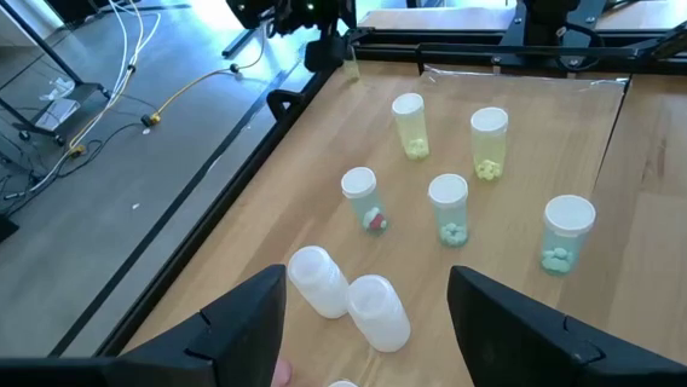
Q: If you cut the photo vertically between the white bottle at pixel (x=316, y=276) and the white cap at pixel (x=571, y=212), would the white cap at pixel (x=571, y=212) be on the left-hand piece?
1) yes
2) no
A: 2) no
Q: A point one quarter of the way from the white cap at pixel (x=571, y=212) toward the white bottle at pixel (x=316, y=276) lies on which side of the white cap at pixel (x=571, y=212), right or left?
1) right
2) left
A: 2) left
